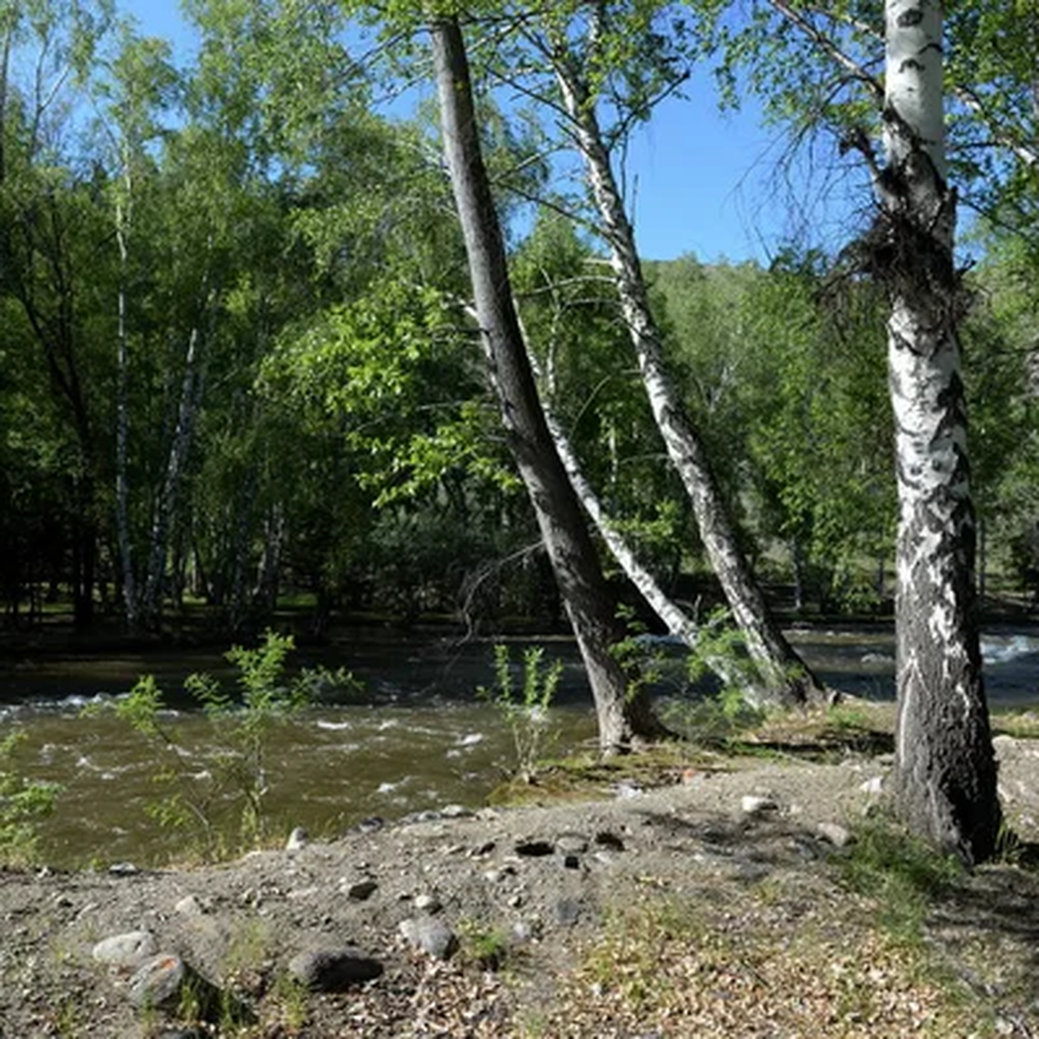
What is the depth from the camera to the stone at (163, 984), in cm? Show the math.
Edges: (130, 981), (187, 981)
Physical span parallel to the image plane ~ 19.8 cm
Span in the image = 187 - 130 = 57 px
Focal length ~ 1060 px
Distance from the camera = focal length * physical span / span in the image = 1060 * 19.8 / 57 = 368.2 cm
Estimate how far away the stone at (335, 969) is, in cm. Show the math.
Edges: (287, 968), (383, 968)
Physical span parallel to the image plane ~ 36.7 cm
Span in the image = 383 - 287 = 96 px
Distance from the camera = focal length * physical span / span in the image = 1060 * 36.7 / 96 = 405.2 cm
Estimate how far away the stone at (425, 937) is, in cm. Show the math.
Edges: (401, 923), (457, 950)
Physical span parallel to the image plane ~ 25.5 cm
Span in the image = sqrt((457 - 401)**2 + (950 - 923)**2) = 62 px
Distance from the camera = focal length * physical span / span in the image = 1060 * 25.5 / 62 = 436.0 cm
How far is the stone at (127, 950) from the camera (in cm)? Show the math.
Edges: (91, 958), (155, 943)
Physical span parallel to the image plane ~ 24.8 cm
Span in the image = sqrt((155 - 91)**2 + (958 - 943)**2) = 66 px
Distance from the camera = focal length * physical span / span in the image = 1060 * 24.8 / 66 = 398.3 cm
